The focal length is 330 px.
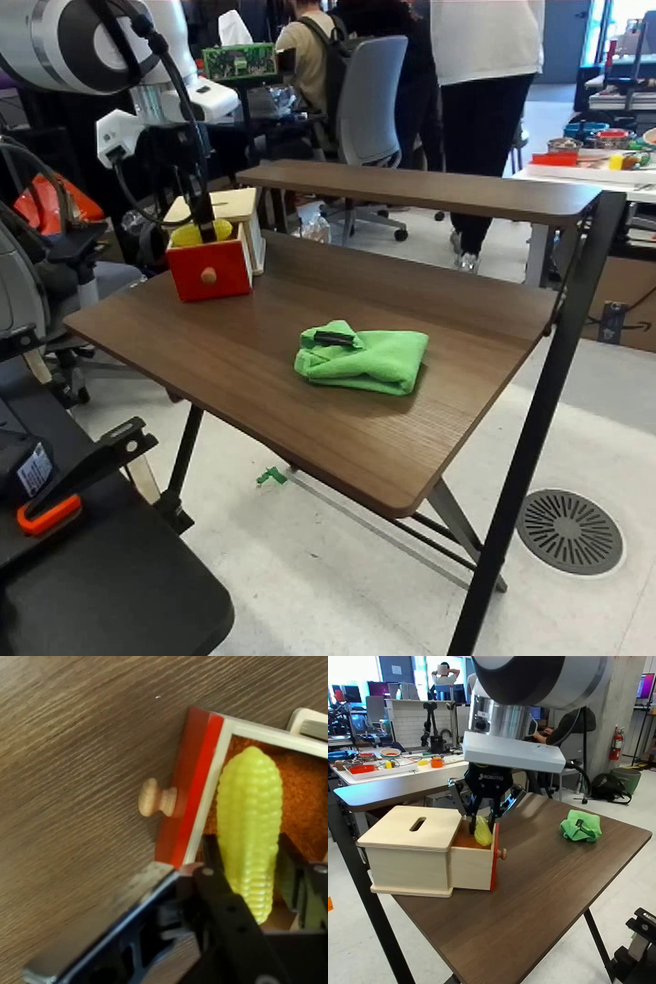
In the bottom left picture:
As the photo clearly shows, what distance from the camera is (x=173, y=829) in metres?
0.191

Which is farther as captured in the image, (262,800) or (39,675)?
(39,675)

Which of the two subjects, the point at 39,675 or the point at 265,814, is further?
the point at 39,675

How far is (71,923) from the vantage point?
11.44 inches

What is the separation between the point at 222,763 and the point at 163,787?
99mm

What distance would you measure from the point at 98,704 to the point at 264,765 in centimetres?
13.1

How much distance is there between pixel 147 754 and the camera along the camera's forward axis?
238 millimetres

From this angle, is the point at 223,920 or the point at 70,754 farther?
the point at 70,754

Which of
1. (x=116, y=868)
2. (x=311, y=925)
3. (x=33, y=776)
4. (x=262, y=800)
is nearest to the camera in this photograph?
(x=311, y=925)

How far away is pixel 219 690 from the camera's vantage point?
0.737 feet

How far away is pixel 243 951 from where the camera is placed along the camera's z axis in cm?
7.7

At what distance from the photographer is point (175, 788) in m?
0.217

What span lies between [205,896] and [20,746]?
18.2 cm

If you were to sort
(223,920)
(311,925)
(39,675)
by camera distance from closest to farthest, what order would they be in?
1. (223,920)
2. (311,925)
3. (39,675)

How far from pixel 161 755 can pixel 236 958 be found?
18.4cm

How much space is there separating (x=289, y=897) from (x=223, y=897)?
0.053 m

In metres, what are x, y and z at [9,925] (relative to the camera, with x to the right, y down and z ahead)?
(-0.126, 0.086, 0.287)

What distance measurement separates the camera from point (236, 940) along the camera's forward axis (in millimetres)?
82

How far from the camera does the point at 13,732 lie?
22.8 cm

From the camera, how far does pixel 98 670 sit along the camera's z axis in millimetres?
216

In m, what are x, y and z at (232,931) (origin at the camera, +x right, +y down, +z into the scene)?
(0.018, 0.029, 0.086)

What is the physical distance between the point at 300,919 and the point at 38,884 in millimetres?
210

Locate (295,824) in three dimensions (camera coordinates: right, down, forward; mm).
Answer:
(81, 3, 200)
